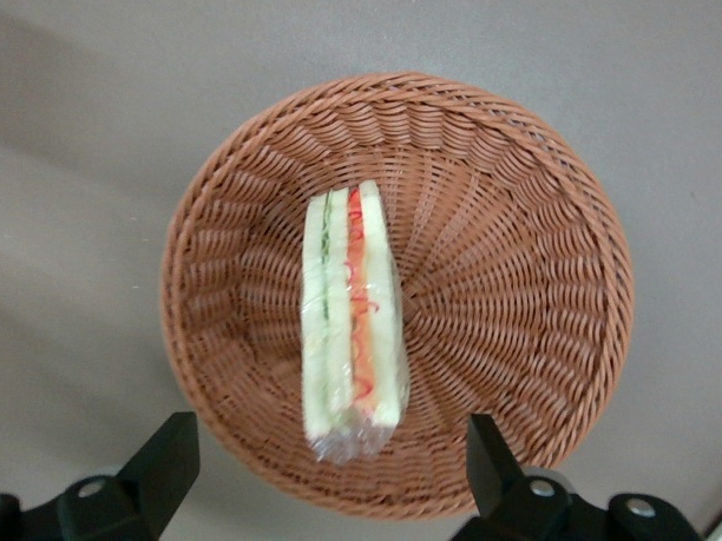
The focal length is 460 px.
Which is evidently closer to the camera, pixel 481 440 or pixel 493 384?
pixel 481 440

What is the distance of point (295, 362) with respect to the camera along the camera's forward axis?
34.4 cm

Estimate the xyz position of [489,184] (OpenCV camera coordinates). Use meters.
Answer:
(0.085, -0.057, 0.302)

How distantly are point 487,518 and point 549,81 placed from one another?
28.5 cm

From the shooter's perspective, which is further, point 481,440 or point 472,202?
point 472,202

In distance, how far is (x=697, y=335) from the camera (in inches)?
12.83

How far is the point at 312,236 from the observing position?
0.903 feet

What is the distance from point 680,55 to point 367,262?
239 mm

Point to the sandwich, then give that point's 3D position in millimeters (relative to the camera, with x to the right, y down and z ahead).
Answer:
[349,327], at (-6, 29, 238)

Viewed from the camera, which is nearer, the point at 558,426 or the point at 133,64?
the point at 558,426

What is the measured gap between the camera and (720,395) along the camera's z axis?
1.100 feet

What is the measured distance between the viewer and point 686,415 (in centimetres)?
34.1

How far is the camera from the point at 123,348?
1.206 ft

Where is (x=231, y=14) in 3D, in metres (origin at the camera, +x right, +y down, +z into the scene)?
(-0.085, -0.168, 0.301)

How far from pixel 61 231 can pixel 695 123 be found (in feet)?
1.482

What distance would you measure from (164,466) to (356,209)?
18.5 centimetres

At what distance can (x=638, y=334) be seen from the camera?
1.080 ft

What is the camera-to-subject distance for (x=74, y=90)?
1.055 feet

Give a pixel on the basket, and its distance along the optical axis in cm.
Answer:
(545,279), 30.9 cm
